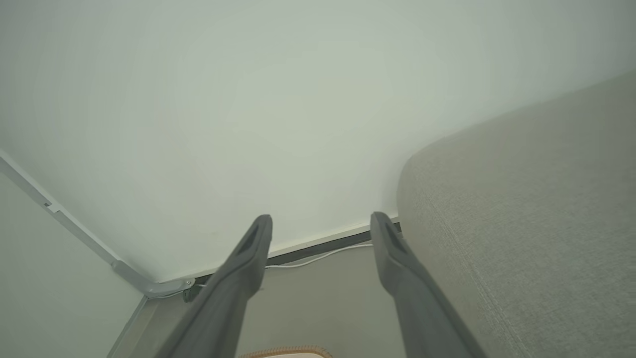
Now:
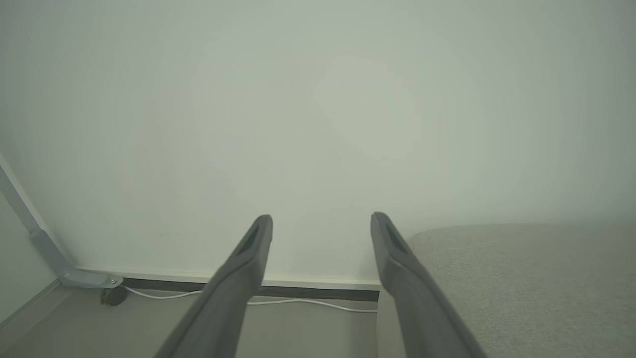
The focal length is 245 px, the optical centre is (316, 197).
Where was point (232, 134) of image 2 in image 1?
[238, 129]
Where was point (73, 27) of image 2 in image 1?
[87, 88]
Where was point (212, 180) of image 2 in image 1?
[236, 172]
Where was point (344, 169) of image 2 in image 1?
[338, 125]
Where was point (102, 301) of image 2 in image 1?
[185, 300]
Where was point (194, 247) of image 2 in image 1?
[240, 234]
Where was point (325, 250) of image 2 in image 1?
[346, 200]
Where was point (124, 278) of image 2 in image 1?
[195, 278]
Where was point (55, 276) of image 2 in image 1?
[142, 294]
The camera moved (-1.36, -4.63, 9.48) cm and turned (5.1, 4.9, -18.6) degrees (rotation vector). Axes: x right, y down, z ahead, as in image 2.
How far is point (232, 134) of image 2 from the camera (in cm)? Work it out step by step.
In image 1: (238, 129)
Lens distortion: small
Corrected for the turn = (238, 129) rotated by (-5.1, -4.9, 18.6) degrees = (240, 126)
Parallax in x = 240 − 232 = 8 px, too small to triangulate
Depth by eye ≈ 50.6 cm
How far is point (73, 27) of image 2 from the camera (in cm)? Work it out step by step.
In image 1: (87, 88)
Lens distortion: too large to triangulate
Depth by eye ≈ 43.6 cm
